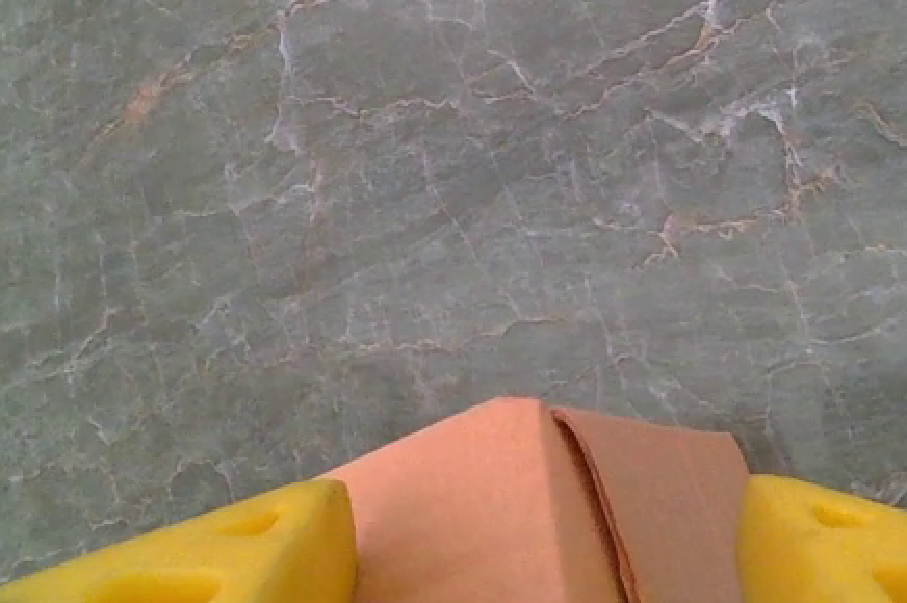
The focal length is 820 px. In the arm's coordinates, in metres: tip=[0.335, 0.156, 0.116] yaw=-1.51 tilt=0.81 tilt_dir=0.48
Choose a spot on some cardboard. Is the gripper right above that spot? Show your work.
Cardboard: at (498, 574)
Going straight down, the gripper lands at: (720, 474)
Gap right in the picture: about -0.008 m
Gap up in the picture: about -0.007 m
Picture right, in the arm's axes = (cos(yaw), sin(yaw)) = (cos(-1.51), sin(-1.51)) = (0.061, -0.998)
Picture up, in the arm's axes = (-sin(yaw), cos(yaw)) = (0.998, 0.061)
Move = gap right * picture right + gap up * picture up = -0.008 * (0.061, -0.998) + (-0.007) * (0.998, 0.061) = (-0.007, 0.008) m
Target = tip + move = (0.335, 0.156) + (-0.007, 0.008) = (0.328, 0.164) m
Length of the move = sqrt((-0.007)^2 + 0.008^2) = 0.011 m
Lined up (within 0.02 m)? 0.011 < 0.02, so yes
